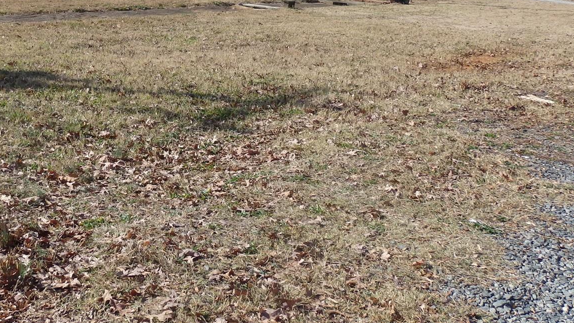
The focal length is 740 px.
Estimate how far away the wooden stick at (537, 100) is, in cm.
804.6
